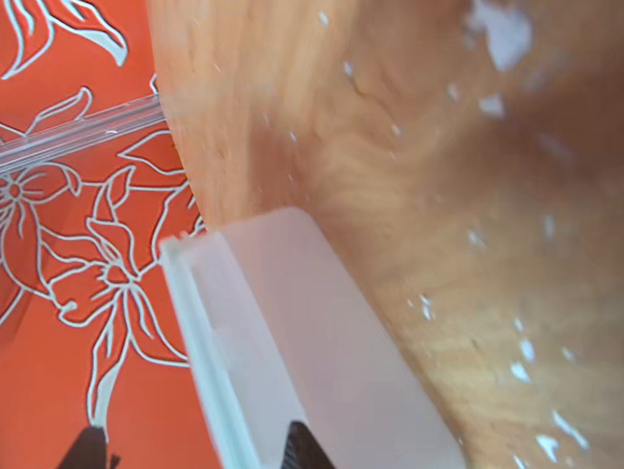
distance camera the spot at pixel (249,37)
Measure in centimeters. 21.2 cm.
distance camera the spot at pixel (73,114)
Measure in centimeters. 63.2 cm.
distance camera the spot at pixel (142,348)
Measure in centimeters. 61.9 cm.
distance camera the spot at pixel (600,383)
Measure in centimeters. 10.5 cm.
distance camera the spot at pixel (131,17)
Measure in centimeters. 52.8 cm.
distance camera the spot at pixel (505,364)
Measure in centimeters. 12.9 cm.
